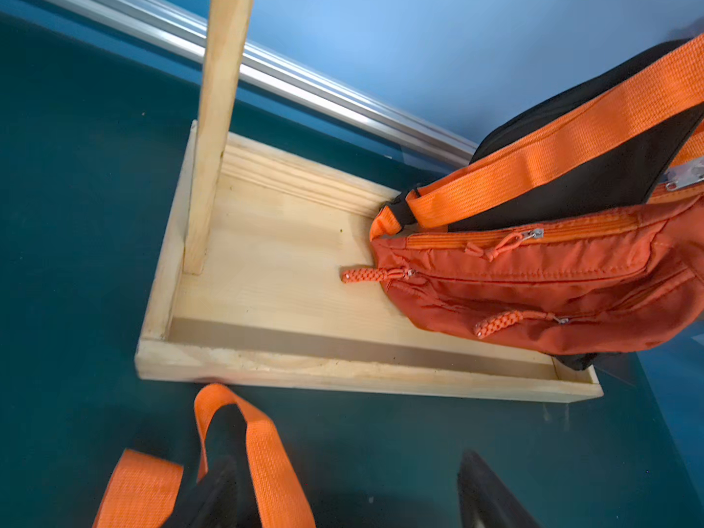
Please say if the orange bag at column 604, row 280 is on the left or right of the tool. right
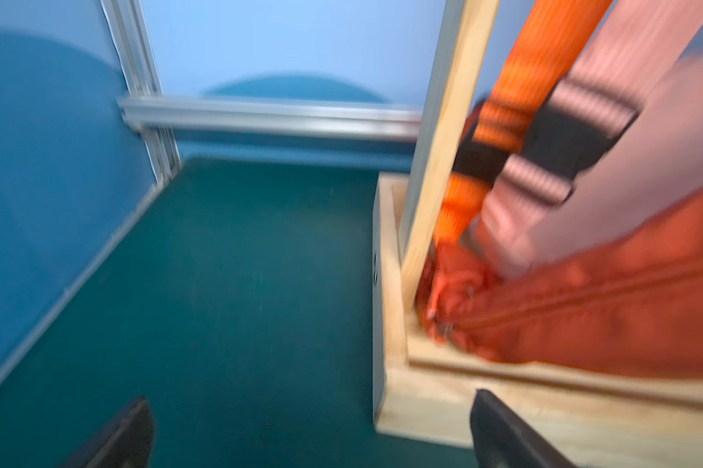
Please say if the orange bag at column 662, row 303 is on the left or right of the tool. right
